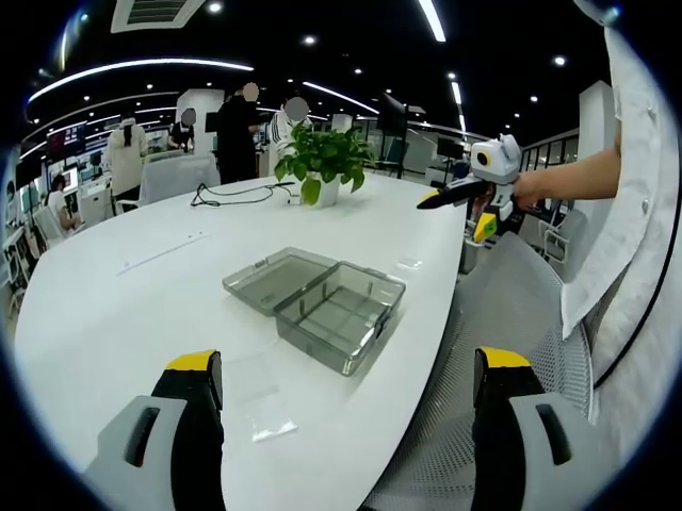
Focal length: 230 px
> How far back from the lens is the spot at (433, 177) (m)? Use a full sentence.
The spot at (433, 177) is at a depth of 5.345 m.
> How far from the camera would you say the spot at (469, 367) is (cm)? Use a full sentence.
The spot at (469, 367) has a depth from the camera of 21.2 cm.
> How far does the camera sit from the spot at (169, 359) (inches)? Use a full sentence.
Relative to the camera, the spot at (169, 359) sits at a depth of 7.5 in.
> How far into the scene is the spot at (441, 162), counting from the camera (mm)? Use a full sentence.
In this image, the depth of the spot at (441, 162) is roughly 5161 mm.
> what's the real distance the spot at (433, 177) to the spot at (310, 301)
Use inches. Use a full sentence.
The distance separating the spot at (433, 177) and the spot at (310, 301) is roughly 233.4 in.
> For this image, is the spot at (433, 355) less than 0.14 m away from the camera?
No.
